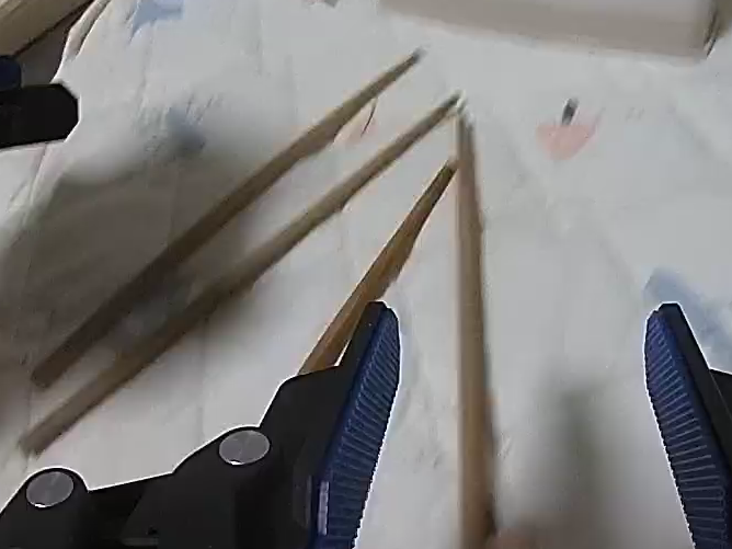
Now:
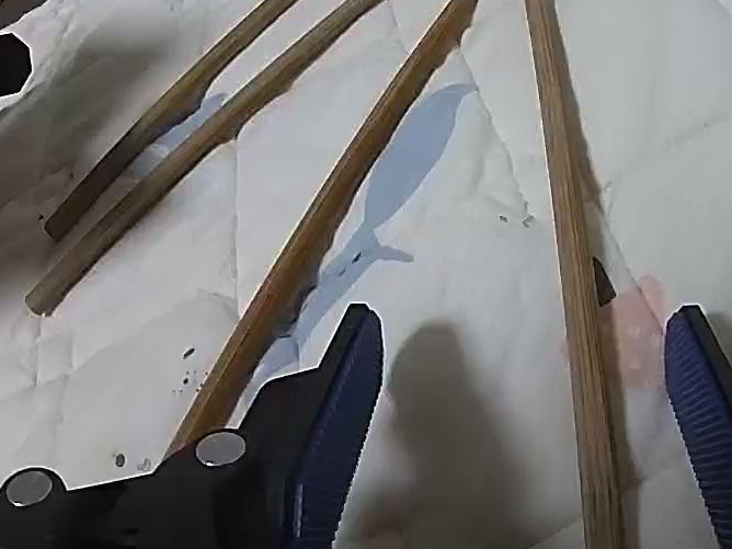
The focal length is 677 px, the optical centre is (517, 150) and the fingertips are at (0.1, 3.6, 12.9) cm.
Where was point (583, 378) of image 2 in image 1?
out of view
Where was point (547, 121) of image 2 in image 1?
[464, 372]
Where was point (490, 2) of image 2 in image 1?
[429, 238]
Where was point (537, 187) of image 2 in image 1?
[449, 432]
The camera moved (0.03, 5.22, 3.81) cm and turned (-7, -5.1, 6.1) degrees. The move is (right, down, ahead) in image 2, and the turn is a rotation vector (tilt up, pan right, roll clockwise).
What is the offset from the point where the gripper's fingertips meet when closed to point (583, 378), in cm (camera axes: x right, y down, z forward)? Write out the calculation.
In image 1: out of view, so can't triangulate
Depth by eye: about 12.4 cm
Right of the camera: about 1.3 cm
Down from the camera: about 4.4 cm
Offset = (right, down, depth) - fingertips = (1.3, 4.4, 12.4) - (0.1, 3.6, 12.9) = (1.2, 0.8, -0.5) cm
If I closed now, would that point be between the fingertips? yes
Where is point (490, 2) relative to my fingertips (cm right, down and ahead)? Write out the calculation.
In image 1: (429, 238)
Lens distortion: small
With the camera's turn undone = (429, 238) rotated by (7, 5.1, -6.1) degrees = (496, 160)
Parallax in y = 160 - 2 = 158 px
Pixels from centre = 160 - 150 = 10 px
Depth = (focal length * move down - pixels from centre * move ahead) / parallax = (677 * 5.22 - 10 * 3.81) / 158 = (3533.94 - 38.1) / 158 = 3495.84 / 158 = 22.1 cm
Right of the camera = (x - centre x) * depth / focal length = (490 - 517) * 22.1 / 677 = -0.9 cm
Down from the camera = (y - centre y) * depth / focal length = (2 - 150) * 22.1 / 677 = -4.8 cm
Offset = (right, down, depth) - fingertips = (-0.9, -4.8, 22.1) - (0.1, 3.6, 12.9) = (-1.0, -8.4, 9.2) cm
If I closed now, would that point be between the fingertips? no
